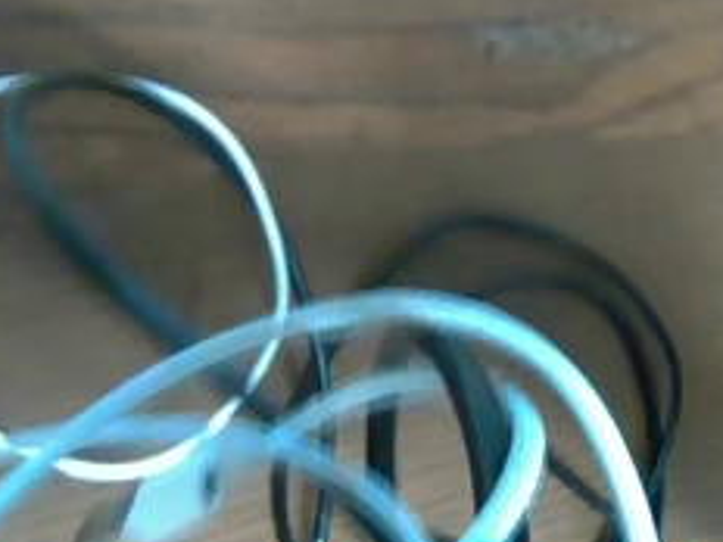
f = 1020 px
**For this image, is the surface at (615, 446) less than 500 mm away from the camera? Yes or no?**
Yes.

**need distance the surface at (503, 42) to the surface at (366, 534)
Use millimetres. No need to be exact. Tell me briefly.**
Estimated: 200 mm.

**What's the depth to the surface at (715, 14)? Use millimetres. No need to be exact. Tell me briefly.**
Approximately 468 mm.

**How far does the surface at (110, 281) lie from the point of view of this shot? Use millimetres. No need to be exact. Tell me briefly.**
Roughly 309 mm.

